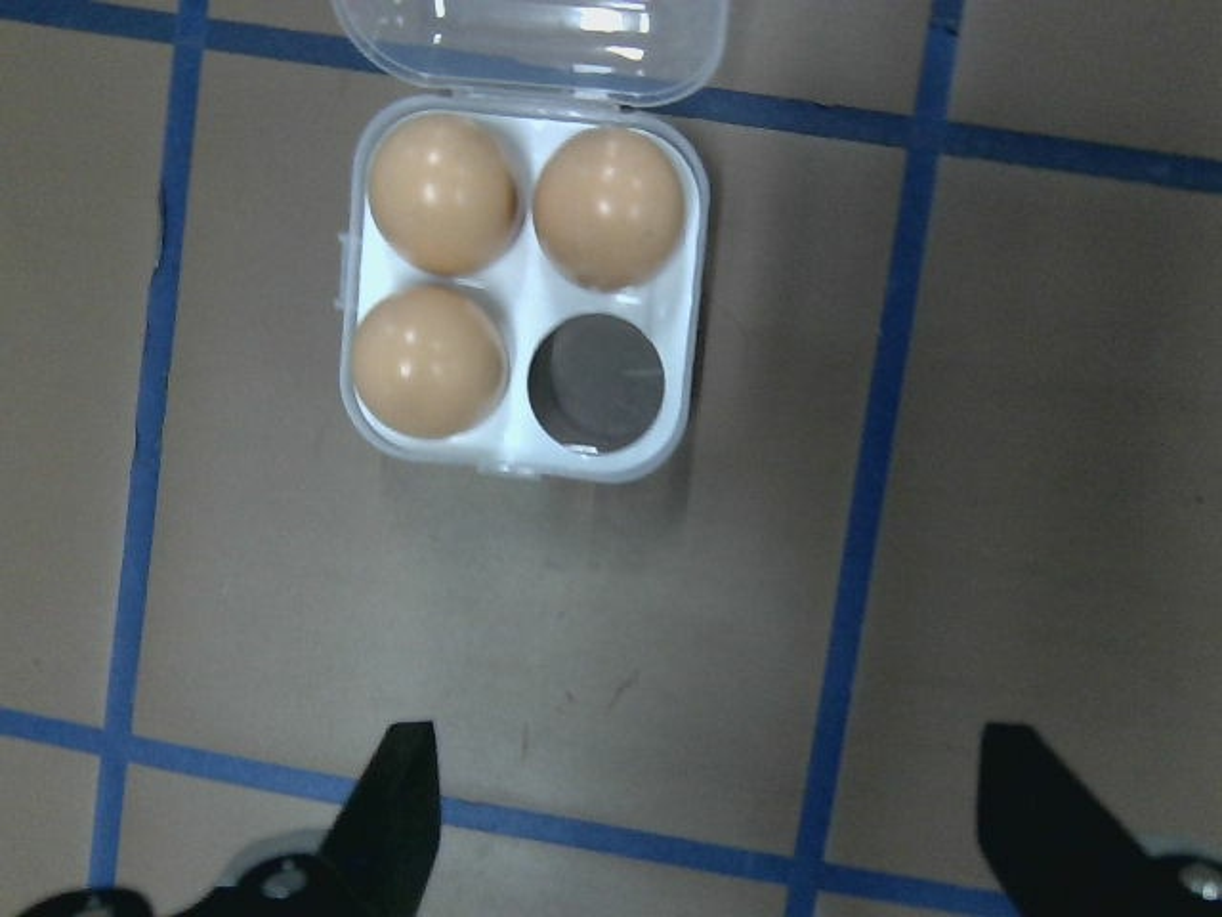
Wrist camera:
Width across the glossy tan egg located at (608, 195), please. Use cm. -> 4.0
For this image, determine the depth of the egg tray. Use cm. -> 26.0
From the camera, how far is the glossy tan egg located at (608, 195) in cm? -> 22.5
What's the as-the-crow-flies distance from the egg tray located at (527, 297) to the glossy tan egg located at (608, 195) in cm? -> 4.6
